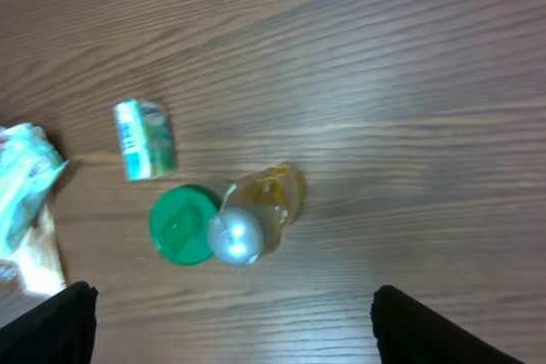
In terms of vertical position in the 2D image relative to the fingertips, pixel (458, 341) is further down.
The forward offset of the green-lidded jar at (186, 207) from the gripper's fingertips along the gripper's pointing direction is 160 millimeters.
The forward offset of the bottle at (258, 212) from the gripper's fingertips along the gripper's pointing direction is 85 millimeters.
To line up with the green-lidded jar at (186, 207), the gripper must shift left.
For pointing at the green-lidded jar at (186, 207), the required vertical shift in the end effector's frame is down.
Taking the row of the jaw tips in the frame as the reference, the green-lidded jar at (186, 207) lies above it.
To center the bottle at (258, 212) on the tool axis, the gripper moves 8 millimeters to the right and 20 millimeters down.
